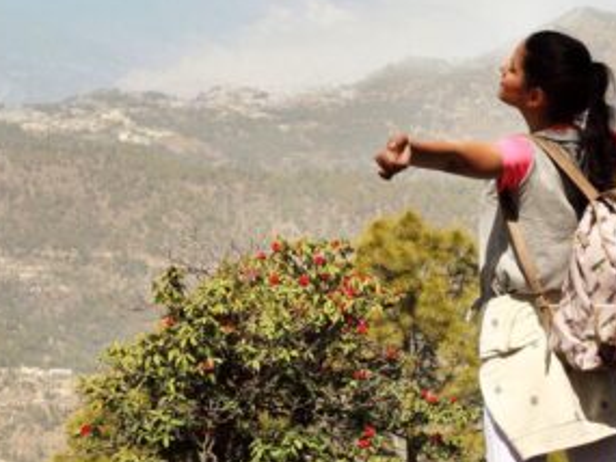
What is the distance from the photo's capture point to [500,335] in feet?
9.22

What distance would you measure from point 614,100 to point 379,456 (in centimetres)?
728

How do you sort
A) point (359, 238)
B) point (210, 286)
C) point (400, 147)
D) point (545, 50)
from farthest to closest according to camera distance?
point (359, 238) → point (210, 286) → point (545, 50) → point (400, 147)

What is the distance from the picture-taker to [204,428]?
990 cm

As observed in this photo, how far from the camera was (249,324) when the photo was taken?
998 cm

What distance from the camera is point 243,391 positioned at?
9.80 meters

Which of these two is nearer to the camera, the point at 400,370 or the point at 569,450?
the point at 569,450

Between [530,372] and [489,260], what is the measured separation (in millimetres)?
312

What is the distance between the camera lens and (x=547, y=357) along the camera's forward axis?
2739mm

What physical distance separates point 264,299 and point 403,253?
22.4 feet

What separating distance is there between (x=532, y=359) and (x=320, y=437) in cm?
699

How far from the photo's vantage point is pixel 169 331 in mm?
9876

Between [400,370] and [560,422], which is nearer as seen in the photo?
[560,422]

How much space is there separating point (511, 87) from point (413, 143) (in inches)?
25.2

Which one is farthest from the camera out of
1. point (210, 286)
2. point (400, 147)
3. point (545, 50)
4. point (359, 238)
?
point (359, 238)

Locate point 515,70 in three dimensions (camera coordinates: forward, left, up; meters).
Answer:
(2.92, -0.52, 0.40)

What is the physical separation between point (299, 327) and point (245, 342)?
48 cm

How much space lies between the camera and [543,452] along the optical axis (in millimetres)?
2624

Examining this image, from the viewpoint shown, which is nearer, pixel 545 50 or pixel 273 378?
pixel 545 50

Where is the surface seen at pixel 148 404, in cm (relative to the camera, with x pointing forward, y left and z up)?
(985, 131, -143)

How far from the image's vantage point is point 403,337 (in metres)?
15.6

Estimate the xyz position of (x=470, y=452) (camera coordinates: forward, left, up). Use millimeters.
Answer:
(12173, -1675, -2278)

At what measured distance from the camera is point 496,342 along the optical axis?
2.80m
